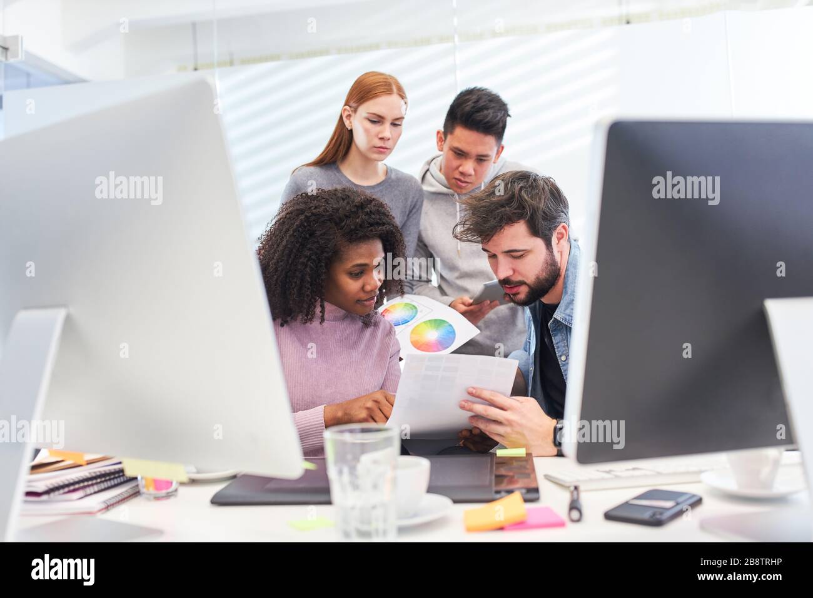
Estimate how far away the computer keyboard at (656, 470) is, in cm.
104.0
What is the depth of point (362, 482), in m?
0.722
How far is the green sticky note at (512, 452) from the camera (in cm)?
125.8
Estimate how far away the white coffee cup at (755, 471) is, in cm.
92.2
